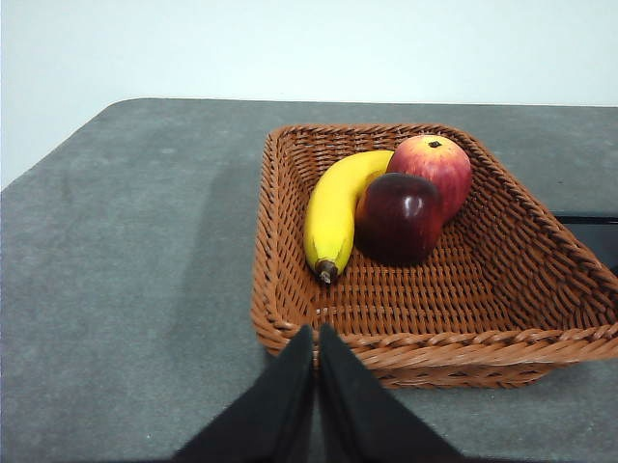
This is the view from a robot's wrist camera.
The Euclidean distance from the banana seen at (333, 213) to the dark red-purple fruit seen at (401, 218) measures 4.9 centimetres.
The banana seen at (333, 213) appears at a camera distance of 31.8 centimetres.
The distance from the camera to the orange-red fruit seen at (435, 164) comes out to 33.9 centimetres.
In the depth comparison of the dark red-purple fruit seen at (401, 218) and the spot at pixel (313, 98), the closer one is the dark red-purple fruit seen at (401, 218).
The direct distance between the orange-red fruit seen at (435, 164) and the spot at pixel (313, 98) works out to 43.1 centimetres.
Going straight from the spot at pixel (436, 257) to the spot at pixel (177, 284) covers 19.8 centimetres.
Between the spot at pixel (436, 257) and the spot at pixel (227, 58), the lens is nearest to the spot at pixel (436, 257).
